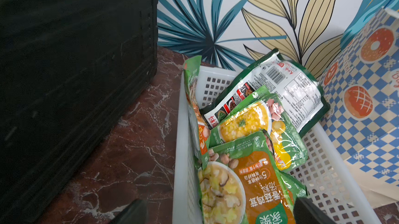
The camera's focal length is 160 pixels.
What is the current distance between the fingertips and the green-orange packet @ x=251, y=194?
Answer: 0.148 metres.
